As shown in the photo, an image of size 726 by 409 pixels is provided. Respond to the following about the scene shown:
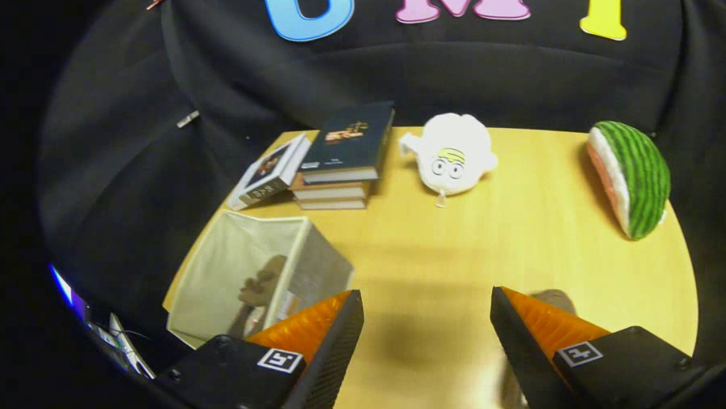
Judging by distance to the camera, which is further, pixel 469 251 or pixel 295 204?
pixel 295 204

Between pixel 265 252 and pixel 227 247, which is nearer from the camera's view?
pixel 227 247

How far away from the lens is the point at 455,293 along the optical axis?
14.35 inches

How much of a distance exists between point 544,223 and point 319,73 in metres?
0.777

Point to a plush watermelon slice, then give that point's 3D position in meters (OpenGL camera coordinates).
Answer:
[630,177], at (0.415, 0.041, -0.257)

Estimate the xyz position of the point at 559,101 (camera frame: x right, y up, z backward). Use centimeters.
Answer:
(55.3, 34.5, -55.8)

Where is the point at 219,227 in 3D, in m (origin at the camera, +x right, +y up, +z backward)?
(-0.245, -0.048, -0.401)

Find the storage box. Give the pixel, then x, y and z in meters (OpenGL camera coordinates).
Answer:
(257, 274), at (-0.201, -0.146, -0.452)

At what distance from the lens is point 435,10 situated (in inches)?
19.02

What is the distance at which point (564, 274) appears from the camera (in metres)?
0.309

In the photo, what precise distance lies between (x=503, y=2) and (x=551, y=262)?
694mm

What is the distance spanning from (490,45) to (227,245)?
78.8 cm

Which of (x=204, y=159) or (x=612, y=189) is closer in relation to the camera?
(x=612, y=189)

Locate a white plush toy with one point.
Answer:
(453, 154)

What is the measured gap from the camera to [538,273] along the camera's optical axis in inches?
13.05

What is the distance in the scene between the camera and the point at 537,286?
1.045 feet

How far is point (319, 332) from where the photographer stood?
10.6cm

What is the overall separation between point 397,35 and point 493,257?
66.5cm

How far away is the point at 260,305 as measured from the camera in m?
0.400

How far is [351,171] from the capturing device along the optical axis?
0.479 metres
